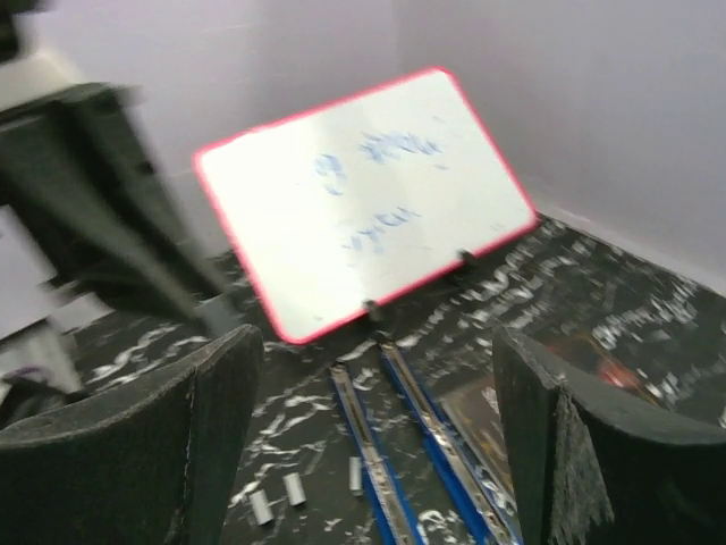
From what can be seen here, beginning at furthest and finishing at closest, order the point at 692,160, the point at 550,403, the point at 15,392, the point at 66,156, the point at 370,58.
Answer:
the point at 370,58 → the point at 692,160 → the point at 15,392 → the point at 66,156 → the point at 550,403

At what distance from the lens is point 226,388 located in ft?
0.398

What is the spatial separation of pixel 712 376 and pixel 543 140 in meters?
0.434

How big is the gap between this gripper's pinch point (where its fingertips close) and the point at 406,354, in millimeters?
493

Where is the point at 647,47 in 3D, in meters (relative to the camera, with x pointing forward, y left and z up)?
(0.585, -0.354, 0.281)

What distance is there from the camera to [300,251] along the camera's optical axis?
656 millimetres

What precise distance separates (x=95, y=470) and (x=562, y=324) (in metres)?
0.637

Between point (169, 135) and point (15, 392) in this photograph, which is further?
point (169, 135)

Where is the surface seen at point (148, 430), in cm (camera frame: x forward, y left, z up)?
(8.4, 3.6, -2.6)

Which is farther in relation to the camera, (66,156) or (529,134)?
(529,134)

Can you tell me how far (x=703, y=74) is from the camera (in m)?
0.547

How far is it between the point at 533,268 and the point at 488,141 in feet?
0.676

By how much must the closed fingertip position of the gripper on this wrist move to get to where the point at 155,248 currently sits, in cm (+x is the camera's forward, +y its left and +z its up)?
(9.5, 10.3, 3.1)

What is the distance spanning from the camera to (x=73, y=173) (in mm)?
227

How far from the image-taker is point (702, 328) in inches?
23.24

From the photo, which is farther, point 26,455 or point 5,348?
point 5,348

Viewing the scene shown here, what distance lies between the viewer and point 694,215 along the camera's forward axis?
637mm

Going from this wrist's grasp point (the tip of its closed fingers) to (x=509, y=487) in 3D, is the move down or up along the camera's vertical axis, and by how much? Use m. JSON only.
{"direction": "down", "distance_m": 0.195}

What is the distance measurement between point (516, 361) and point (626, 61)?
0.657 metres

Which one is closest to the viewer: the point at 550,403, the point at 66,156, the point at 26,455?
the point at 26,455

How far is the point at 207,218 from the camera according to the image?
860mm

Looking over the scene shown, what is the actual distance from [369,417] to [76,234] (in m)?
0.410

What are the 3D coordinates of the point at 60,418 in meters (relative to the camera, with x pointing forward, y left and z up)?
(0.083, 0.049, -0.024)

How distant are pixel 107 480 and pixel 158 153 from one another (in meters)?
0.770

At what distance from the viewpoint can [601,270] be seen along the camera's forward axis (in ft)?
2.273

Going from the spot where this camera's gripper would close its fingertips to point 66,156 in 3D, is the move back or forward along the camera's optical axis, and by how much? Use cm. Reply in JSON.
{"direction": "forward", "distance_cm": 7.9}

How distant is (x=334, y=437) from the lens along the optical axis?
555mm
